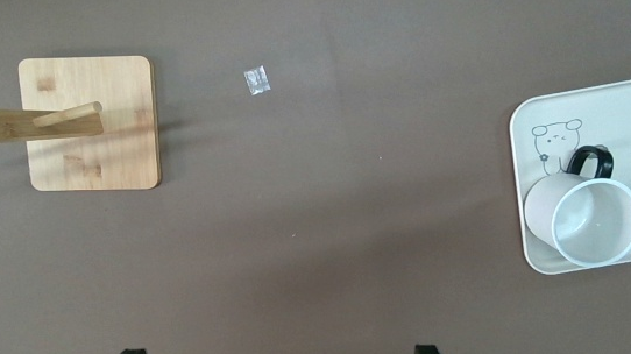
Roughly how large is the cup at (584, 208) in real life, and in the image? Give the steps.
Real size ≈ 11.4 cm
Endpoints: (555, 173), (623, 256)
Apparent size = √((623 - 555)² + (256 - 173)²) = 107 px
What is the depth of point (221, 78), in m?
0.538
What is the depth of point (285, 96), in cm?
53.9
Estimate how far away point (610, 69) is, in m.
0.525
